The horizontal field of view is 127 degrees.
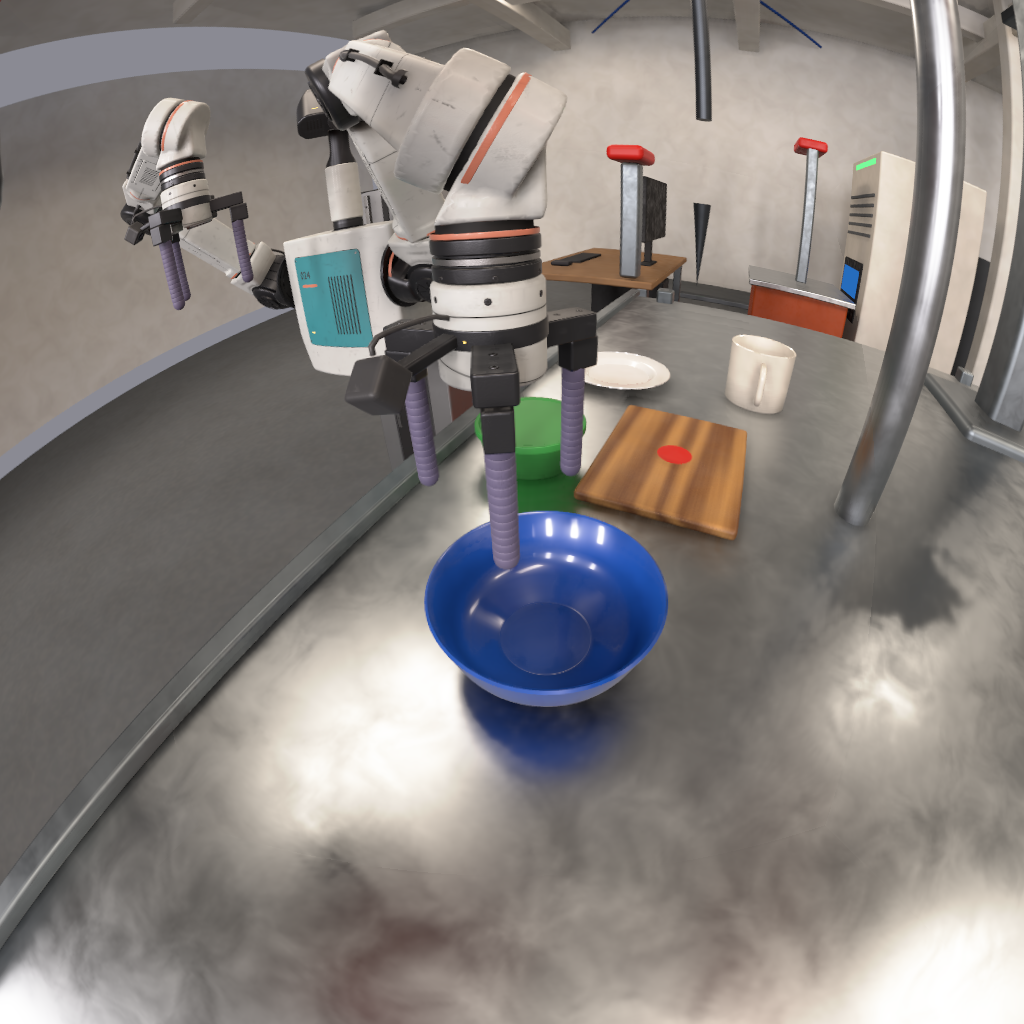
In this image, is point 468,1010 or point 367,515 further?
point 367,515

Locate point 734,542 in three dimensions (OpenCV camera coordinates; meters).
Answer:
(0.226, 0.031, 0.434)

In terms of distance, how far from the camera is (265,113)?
469.5 cm

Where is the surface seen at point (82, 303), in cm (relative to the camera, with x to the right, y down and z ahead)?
(-542.9, -263.6, 362.3)

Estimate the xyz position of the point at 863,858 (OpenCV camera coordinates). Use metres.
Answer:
(0.234, 0.230, 0.182)

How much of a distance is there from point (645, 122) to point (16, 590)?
815.2 cm

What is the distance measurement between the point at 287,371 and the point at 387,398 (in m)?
3.84

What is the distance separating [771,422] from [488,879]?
69.5cm

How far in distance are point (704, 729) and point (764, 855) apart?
0.10 meters

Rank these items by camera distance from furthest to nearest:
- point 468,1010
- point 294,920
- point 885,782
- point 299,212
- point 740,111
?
point 299,212, point 740,111, point 885,782, point 294,920, point 468,1010

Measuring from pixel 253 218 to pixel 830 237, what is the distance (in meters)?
8.55

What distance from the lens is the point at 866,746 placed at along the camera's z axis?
0.808 feet

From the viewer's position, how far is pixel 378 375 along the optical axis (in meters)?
0.21

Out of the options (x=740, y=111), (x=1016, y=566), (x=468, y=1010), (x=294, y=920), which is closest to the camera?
(x=468, y=1010)

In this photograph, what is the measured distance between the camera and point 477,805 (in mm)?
254

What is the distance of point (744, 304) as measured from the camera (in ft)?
15.15

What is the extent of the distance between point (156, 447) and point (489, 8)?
5635mm

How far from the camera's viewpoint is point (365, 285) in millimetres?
739

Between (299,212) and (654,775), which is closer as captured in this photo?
(654,775)

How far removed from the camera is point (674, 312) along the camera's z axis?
3.820 feet

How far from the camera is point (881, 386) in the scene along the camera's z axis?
360mm

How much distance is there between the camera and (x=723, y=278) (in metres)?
5.66

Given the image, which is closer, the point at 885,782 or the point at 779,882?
the point at 779,882
